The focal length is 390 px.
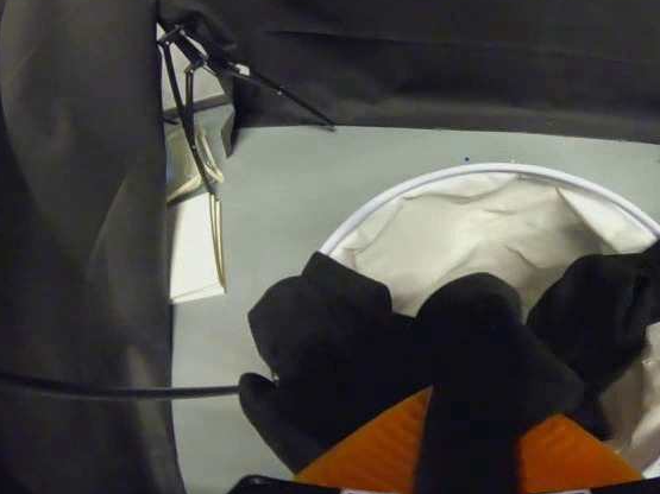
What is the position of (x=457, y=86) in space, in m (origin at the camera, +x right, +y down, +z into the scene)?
(0.253, -0.400, 0.724)

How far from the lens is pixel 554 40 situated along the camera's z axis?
1.742 feet

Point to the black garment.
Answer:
(481, 353)

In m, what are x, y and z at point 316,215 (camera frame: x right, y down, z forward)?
(-0.031, -0.077, 0.843)

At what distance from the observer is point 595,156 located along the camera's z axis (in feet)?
2.576

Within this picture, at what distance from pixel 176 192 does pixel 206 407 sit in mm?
532

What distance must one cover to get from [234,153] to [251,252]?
304 millimetres

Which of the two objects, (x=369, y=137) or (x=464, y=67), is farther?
(x=369, y=137)

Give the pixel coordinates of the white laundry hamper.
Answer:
[494,227]

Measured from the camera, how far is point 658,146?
0.757 m

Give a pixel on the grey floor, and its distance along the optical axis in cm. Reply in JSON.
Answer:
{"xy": [280, 198], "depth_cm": 87.2}

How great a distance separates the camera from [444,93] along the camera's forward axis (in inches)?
29.59

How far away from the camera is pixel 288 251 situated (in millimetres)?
824

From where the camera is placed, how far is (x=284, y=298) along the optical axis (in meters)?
0.285

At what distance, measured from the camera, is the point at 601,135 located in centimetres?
75.4

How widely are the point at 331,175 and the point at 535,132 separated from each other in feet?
1.729

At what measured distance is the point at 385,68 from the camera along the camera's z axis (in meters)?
0.713

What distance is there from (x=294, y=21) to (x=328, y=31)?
0.075 metres

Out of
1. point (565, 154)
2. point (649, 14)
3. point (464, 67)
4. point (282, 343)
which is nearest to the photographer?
point (282, 343)

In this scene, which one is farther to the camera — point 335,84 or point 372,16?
point 335,84
